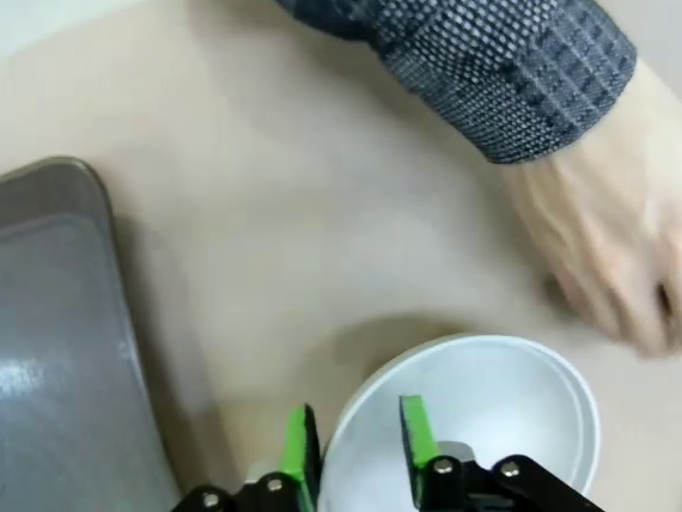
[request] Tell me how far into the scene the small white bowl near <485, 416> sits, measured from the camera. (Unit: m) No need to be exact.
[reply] It's about 0.16 meters away.
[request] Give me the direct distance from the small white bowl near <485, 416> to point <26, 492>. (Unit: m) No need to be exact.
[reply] Roughly 0.24 meters in a straight line.
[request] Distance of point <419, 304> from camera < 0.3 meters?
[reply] Yes
